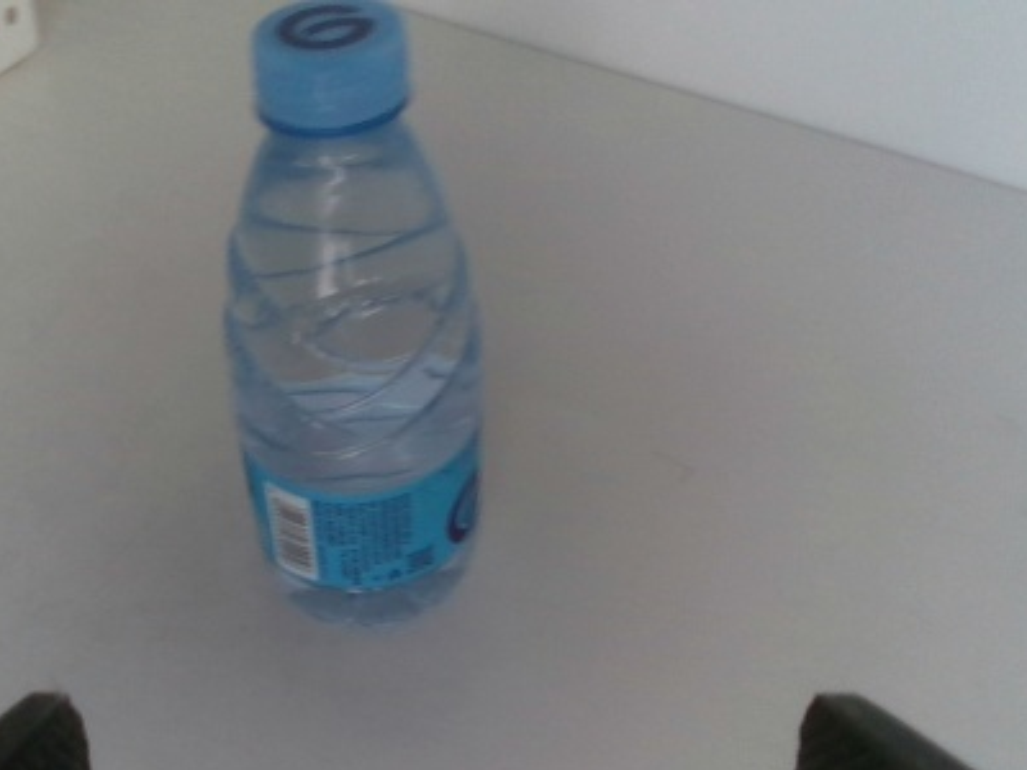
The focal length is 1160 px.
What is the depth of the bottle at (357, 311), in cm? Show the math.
Actual span ≈ 5.9 cm
Opposite edges: (227, 327), (472, 297)
Span in pixels = √((472 − 227)² + (327 − 297)²) = 247 px
Distance = focal length × actual span ÷ span in pixels = 1160 × 5.9 ÷ 247 = 27.7 cm
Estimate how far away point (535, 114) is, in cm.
54.3
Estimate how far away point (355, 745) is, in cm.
30.7
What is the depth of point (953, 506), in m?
0.353
